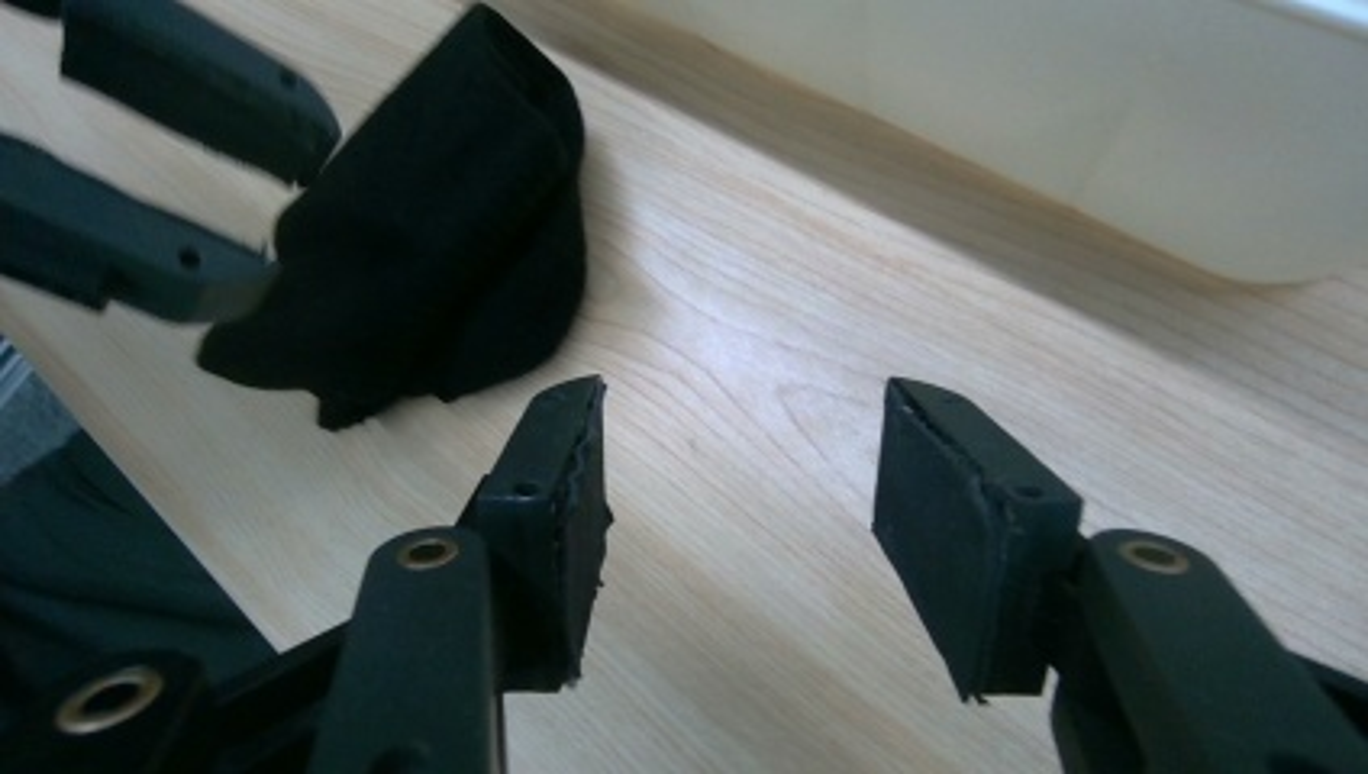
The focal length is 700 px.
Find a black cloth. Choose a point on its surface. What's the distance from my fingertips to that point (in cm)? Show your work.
Where the fingertips would meet: pixel (738, 427), depth: about 11.2 cm
Black cloth: pixel (424, 298), depth: about 18.7 cm
Ahead = object depth - fingertip depth = 18.7 - 11.2 = 7.5 cm
Right of the fingertips: about -7.8 cm
Down from the fingertips: about -3.0 cm
Total distance = sqrt(ahead^2 + right^2 + down^2) = sqrt(7.5^2 + (-7.8)^2 + (-3.0)^2) = 11.2 cm
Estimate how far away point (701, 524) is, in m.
0.17
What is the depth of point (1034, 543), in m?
0.07
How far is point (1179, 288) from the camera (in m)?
0.16
